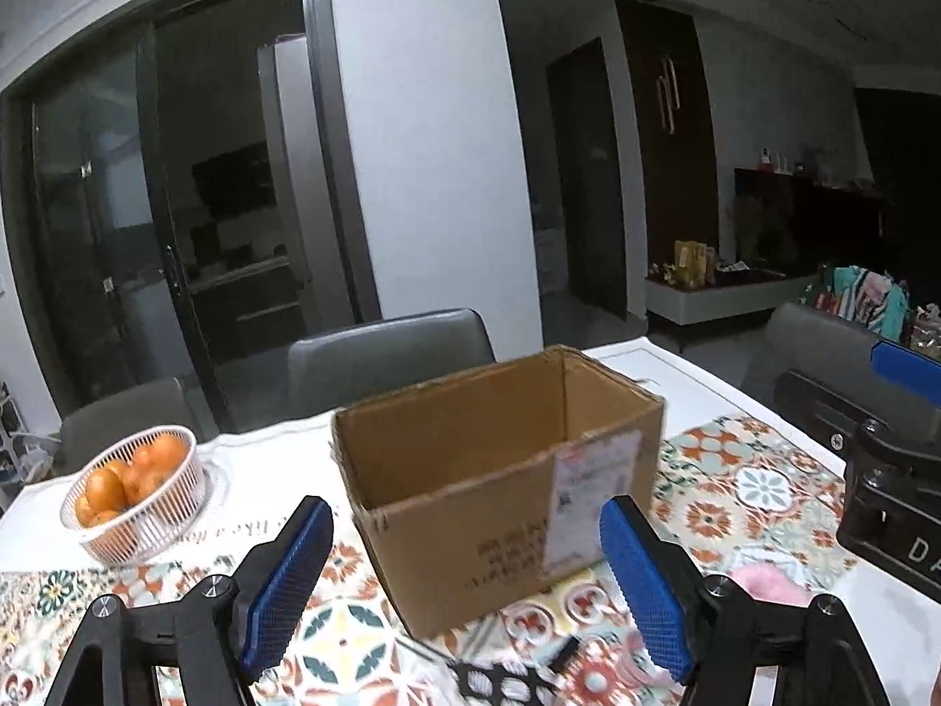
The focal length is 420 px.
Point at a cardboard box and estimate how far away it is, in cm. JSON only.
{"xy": [480, 479], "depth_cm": 24.8}
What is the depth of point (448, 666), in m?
0.236
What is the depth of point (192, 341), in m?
1.382
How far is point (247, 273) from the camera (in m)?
2.918
